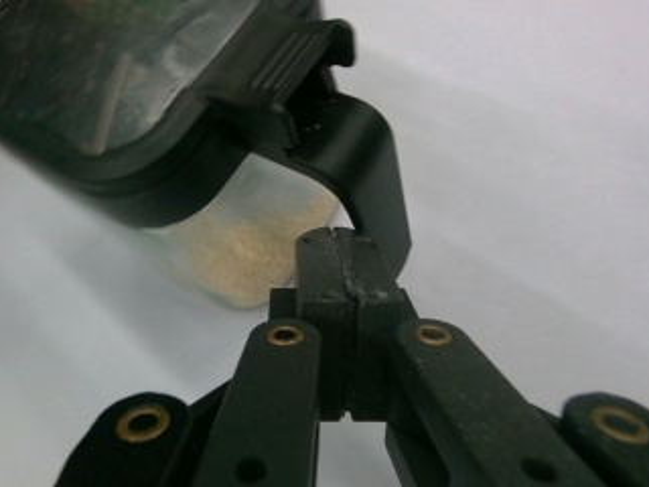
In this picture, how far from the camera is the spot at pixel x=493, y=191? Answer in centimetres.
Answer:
The camera is 15.8cm from the spot at pixel x=493, y=191.
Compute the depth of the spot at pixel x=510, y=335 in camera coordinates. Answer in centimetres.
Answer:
Around 13.6cm.
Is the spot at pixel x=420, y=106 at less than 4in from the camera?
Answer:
nope
